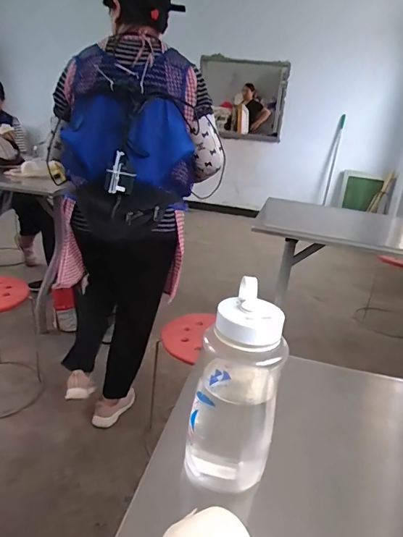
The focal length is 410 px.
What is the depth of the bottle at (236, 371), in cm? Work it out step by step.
Edge pixels: (256, 279), (214, 490)
Physical size ≈ 24.0 cm
Size in pixels = √((256 − 214)² + (490 − 279)²) = 215 px
Distance from the camera = focal length × physical size ÷ size in pixels = 410 × 24.0 ÷ 215 = 45.8 cm
